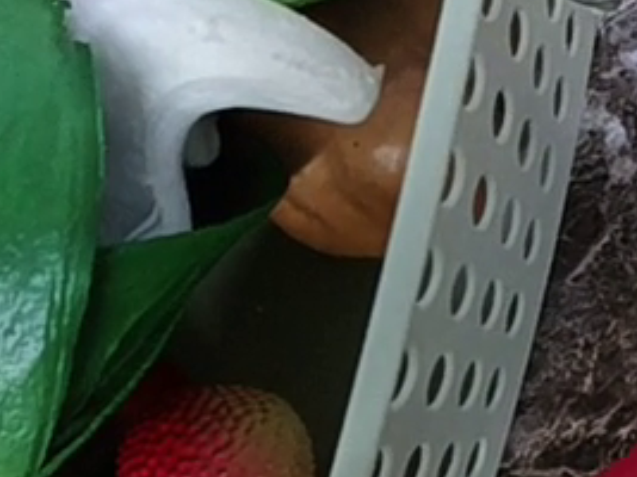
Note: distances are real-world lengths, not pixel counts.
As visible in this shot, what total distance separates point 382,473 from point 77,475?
67 mm

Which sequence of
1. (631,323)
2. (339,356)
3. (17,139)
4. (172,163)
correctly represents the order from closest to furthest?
(17,139), (172,163), (631,323), (339,356)

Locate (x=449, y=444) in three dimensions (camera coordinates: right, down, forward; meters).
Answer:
(0.023, 0.036, 0.140)

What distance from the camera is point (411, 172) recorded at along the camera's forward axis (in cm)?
10.5

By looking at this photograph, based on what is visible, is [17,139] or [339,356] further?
[339,356]

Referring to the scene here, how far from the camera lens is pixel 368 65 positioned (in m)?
0.129

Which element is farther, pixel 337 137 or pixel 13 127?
pixel 337 137

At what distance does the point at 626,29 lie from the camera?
0.586 ft

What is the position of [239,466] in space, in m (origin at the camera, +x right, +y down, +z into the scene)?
(-0.014, 0.040, 0.138)

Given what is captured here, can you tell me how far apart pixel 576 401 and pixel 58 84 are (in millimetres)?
122

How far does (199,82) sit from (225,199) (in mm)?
33

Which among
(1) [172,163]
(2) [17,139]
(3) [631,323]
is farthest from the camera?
(3) [631,323]

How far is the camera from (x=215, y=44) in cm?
11.7

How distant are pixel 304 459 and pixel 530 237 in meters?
0.063

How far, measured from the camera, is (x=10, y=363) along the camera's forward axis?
113mm

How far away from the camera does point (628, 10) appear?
0.586 ft

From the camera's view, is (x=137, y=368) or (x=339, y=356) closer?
(x=137, y=368)

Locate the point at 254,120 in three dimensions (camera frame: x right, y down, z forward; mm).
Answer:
(-12, -22, 148)

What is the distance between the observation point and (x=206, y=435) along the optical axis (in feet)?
0.461

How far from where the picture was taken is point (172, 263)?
12.3 centimetres

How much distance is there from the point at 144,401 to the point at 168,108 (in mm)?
60

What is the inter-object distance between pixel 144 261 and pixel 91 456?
0.174 feet

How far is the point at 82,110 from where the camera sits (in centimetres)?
11.0
